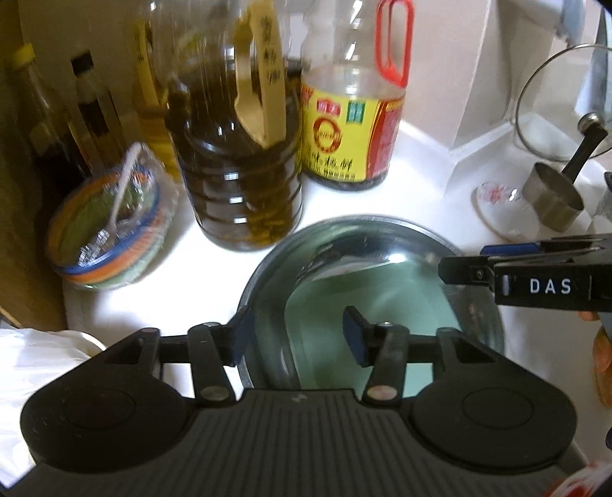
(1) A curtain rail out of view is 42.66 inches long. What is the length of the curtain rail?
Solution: 42.66 inches
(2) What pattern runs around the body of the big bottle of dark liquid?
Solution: Horizontal ridges
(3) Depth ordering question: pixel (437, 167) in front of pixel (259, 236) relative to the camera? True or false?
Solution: False.
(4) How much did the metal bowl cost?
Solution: The photo can't tell us what the bowl cost.
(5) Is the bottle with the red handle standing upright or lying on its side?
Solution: It is standing upright.
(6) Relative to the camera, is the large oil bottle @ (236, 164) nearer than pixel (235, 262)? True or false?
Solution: True.
